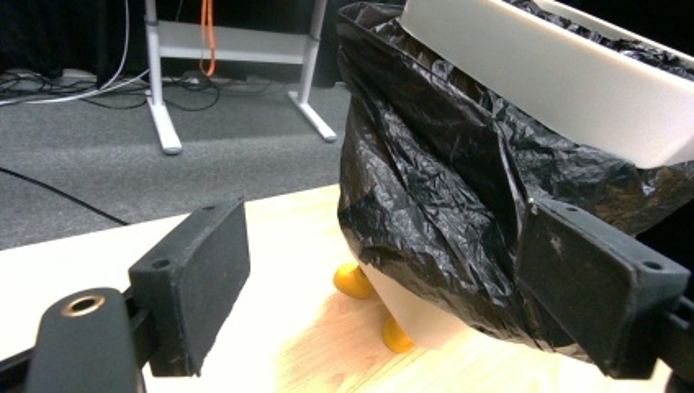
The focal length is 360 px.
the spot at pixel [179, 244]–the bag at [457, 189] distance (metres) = 0.12
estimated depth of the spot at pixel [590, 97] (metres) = 0.14
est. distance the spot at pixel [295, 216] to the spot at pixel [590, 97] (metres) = 0.36
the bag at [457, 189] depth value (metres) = 0.16
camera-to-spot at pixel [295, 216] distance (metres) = 0.45
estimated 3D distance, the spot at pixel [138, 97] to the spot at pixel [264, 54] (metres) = 0.63
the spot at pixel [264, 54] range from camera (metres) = 1.77
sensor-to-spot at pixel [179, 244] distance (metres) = 0.07
